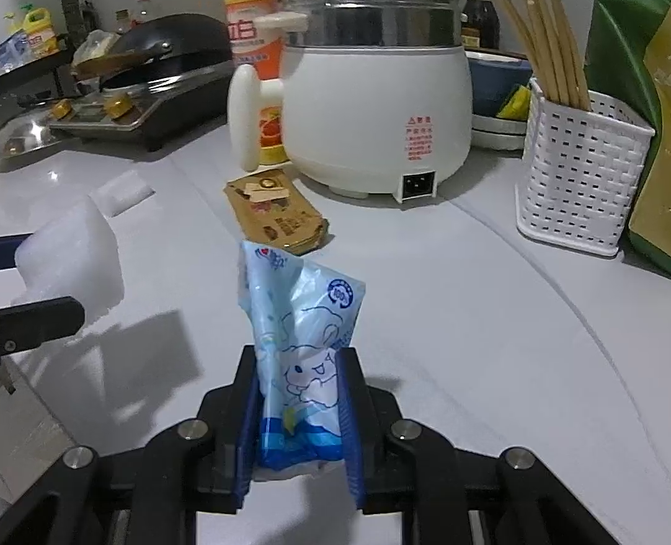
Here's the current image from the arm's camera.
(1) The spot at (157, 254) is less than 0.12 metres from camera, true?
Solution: No
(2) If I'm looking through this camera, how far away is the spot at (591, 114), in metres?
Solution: 0.201 metres
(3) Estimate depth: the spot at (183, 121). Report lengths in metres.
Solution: 0.489 metres
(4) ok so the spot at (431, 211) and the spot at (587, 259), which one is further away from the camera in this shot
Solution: The spot at (431, 211)
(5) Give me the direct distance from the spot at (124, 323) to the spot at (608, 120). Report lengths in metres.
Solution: 0.364 metres
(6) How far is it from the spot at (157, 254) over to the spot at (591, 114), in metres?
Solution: 0.350 metres
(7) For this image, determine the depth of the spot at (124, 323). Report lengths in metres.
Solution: 0.232 metres
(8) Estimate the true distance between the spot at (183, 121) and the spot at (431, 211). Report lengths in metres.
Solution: 0.383 metres
